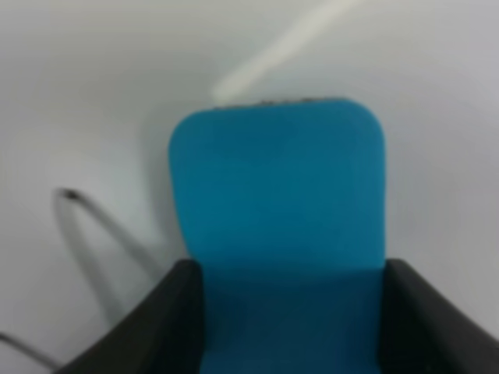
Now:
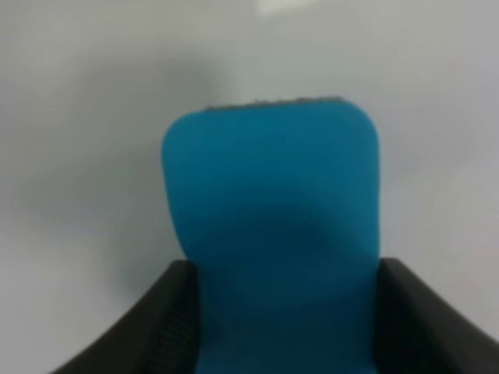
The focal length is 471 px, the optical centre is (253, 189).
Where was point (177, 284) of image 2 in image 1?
on the gripper
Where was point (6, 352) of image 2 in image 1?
out of view
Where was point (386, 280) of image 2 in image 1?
on the gripper
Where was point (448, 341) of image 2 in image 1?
on the gripper
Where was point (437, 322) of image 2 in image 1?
on the gripper
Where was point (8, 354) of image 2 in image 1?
out of view
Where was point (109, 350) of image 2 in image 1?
on the gripper
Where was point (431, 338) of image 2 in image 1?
on the gripper
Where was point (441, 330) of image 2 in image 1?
on the gripper
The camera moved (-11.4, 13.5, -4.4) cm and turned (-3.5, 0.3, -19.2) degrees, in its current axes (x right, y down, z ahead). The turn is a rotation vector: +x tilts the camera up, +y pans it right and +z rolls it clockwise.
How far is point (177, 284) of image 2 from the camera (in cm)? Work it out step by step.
Match in image 1: it moves with the camera, so can't triangulate
Estimated depth ~ 10.6 cm
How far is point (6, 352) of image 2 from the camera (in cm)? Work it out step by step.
Match in image 1: out of view, so can't triangulate
Estimated depth ~ 17.3 cm
